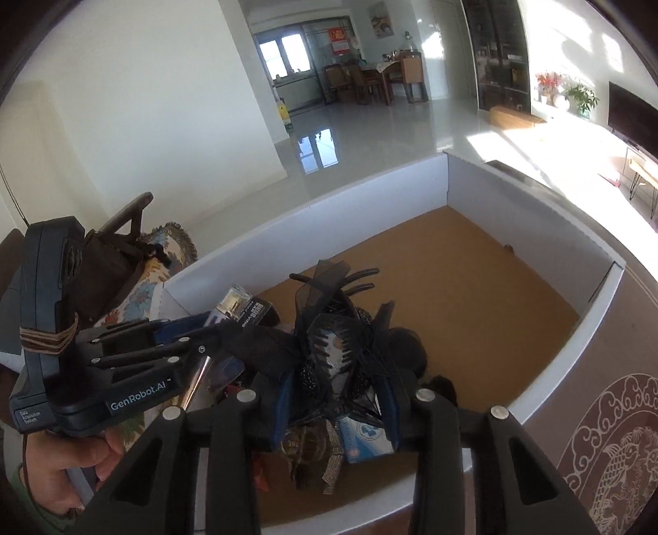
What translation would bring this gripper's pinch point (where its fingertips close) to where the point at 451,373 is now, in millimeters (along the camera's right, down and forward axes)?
(108, 48, 76)

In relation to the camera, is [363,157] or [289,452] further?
[363,157]

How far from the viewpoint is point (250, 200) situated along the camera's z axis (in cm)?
199.9

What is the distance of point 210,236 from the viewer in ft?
5.893

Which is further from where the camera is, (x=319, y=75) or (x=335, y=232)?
(x=319, y=75)

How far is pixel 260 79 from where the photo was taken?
2.337m

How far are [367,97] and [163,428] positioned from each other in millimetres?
4887

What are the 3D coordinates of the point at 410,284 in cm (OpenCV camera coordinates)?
(8.8, 0.3, 28.4)

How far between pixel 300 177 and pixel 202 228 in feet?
3.175

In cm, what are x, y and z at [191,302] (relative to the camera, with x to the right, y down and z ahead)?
(-17.5, 2.5, 27.3)

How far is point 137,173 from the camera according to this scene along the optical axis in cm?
139.9

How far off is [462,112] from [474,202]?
3.407 metres

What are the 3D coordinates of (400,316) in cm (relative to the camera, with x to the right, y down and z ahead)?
(7.0, 3.7, 26.0)

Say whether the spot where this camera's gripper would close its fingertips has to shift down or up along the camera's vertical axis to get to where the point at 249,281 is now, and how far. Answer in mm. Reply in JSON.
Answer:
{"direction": "up", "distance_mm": 37}

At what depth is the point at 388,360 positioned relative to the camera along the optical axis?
0.104 m

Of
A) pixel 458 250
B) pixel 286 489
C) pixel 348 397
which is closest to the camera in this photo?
pixel 348 397

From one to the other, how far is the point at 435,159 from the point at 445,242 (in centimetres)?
11.4

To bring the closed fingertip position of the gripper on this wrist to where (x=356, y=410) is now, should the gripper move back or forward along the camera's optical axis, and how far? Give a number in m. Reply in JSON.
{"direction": "back", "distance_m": 0.026}

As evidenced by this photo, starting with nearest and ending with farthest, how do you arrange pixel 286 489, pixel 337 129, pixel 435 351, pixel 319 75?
pixel 286 489
pixel 435 351
pixel 337 129
pixel 319 75

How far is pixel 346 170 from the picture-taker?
1.941 metres

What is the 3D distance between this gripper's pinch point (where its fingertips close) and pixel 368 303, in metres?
0.156

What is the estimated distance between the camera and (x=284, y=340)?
11.2 centimetres

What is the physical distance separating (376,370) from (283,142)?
11.934ft

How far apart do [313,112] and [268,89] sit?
70.23 inches

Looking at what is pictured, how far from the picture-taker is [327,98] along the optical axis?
4222 millimetres

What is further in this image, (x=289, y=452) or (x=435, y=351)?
(x=435, y=351)

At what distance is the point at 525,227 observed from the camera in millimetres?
226
